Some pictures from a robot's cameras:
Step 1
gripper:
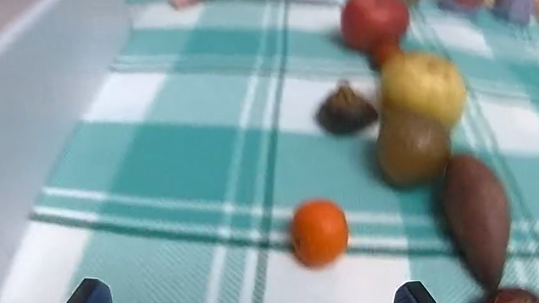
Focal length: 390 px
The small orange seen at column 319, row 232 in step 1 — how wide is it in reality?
29 mm.
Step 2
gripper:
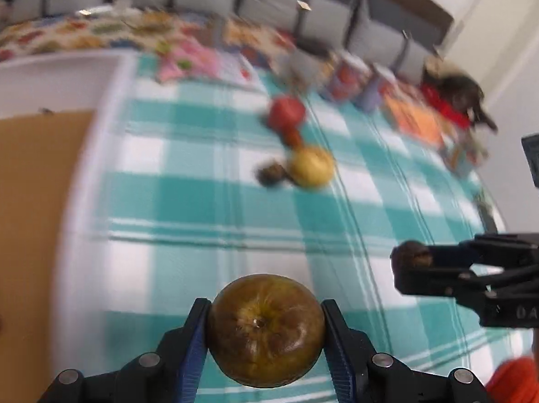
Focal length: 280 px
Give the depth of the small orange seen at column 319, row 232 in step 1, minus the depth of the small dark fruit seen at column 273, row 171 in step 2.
-190 mm.
